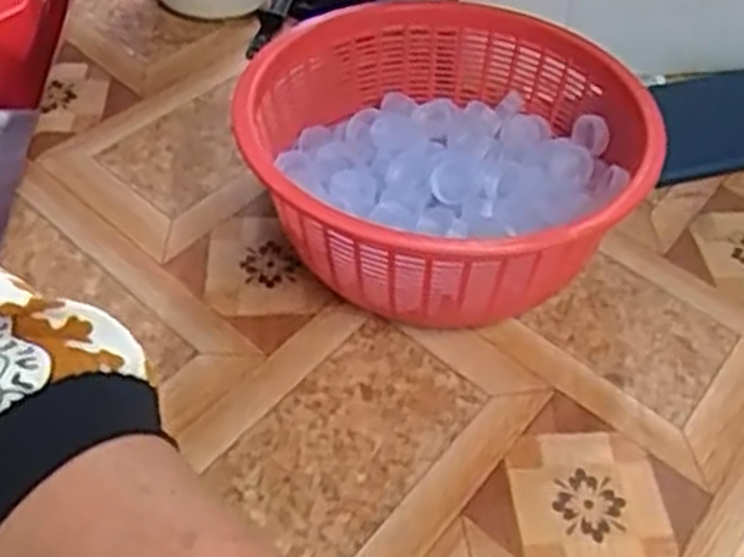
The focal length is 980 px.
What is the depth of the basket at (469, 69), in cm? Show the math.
Edges: (235, 142), (666, 142)
Actual size ≈ 20.1 cm
Apparent size = 666 − 235 = 431 px
Distance from the camera = focal length × actual size ÷ apparent size = 980 × 20.1 ÷ 431 = 45.7 cm
